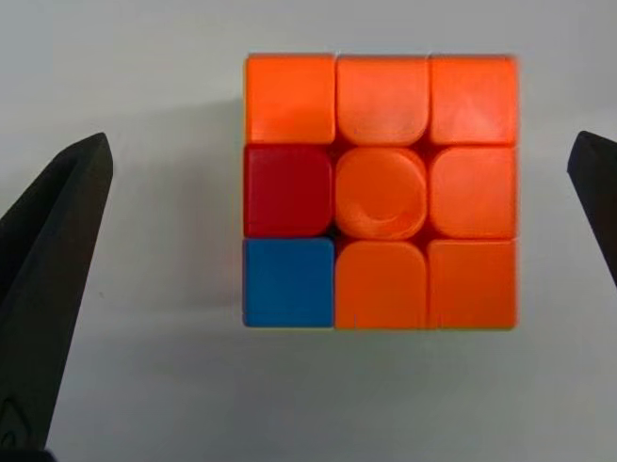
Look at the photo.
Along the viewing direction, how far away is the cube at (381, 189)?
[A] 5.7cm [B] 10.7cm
B
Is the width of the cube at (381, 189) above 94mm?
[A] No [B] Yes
A
